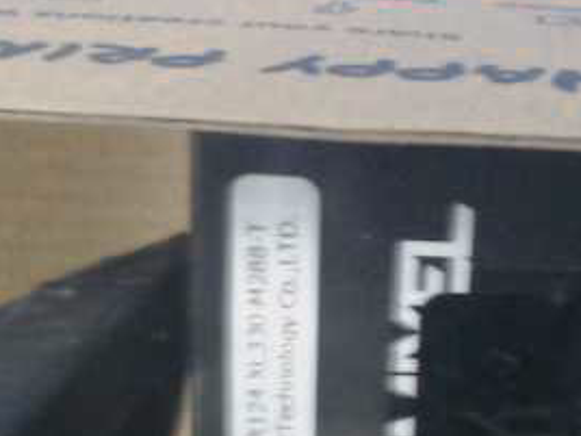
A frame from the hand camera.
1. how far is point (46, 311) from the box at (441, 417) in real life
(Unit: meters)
0.037 meters
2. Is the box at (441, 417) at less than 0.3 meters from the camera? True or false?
true
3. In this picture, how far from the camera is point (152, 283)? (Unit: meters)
0.140 meters
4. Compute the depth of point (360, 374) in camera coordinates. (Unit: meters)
0.129 meters
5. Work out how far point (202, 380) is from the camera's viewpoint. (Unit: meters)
0.132 meters
